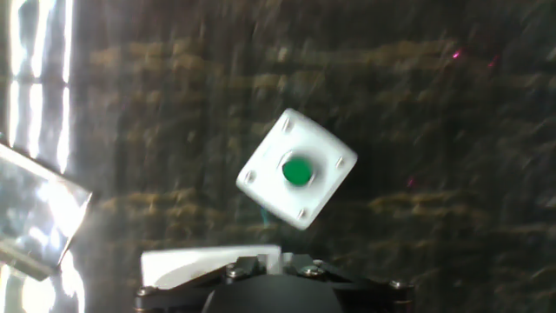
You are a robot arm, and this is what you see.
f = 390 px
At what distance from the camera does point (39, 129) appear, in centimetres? Maybe 38.2 centimetres.
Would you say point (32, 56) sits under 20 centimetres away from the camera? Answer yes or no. No
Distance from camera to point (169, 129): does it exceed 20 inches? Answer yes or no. No
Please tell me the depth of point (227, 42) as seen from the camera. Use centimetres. 37.6 centimetres from the camera.
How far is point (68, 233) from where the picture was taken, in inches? The camera is 15.1 inches from point (68, 233).
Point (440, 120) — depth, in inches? About 14.8 inches.
